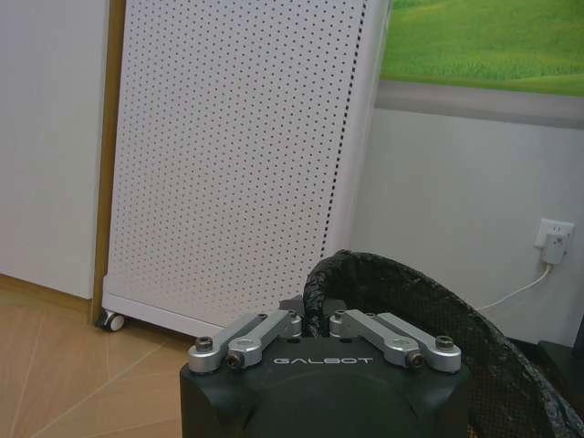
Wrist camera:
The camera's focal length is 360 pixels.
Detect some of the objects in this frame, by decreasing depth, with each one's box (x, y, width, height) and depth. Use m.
white wall socket: [535, 218, 40, 31]; 1.033 m
white power adapter: [541, 233, 27, 32]; 1.007 m
green grass picture: [381, 0, 203, 96]; 0.987 m
white perforated board: [103, 0, 286, 335]; 0.742 m

